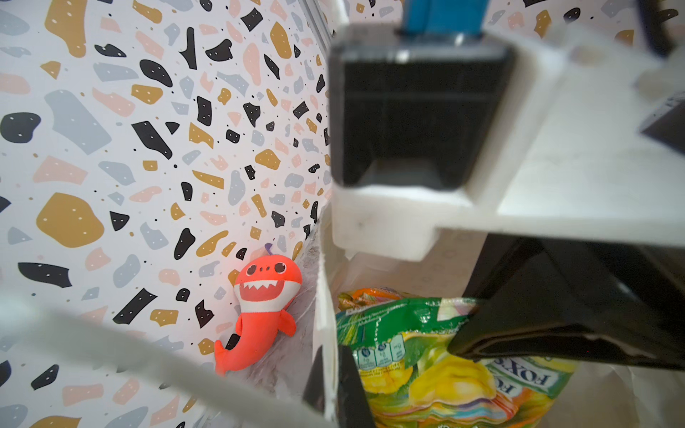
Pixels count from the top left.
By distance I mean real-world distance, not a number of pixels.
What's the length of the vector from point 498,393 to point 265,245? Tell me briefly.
distance from point 498,393 to point 265,245 is roughly 17.2 inches
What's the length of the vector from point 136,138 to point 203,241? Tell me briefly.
distance from point 136,138 to point 203,241 is roughly 7.1 inches
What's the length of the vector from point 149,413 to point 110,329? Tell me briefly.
distance from point 149,413 to point 110,329 is roughly 6.0 inches
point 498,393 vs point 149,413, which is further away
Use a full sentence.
Between point 498,393 and point 149,413, the more distant from the lens is point 149,413.
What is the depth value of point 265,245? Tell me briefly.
The scene depth at point 265,245 is 19.4 inches.
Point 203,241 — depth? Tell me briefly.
Along the camera's viewing axis, point 203,241 is 17.3 inches out.
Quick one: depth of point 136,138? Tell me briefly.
The distance between the lens and point 136,138 is 14.2 inches.
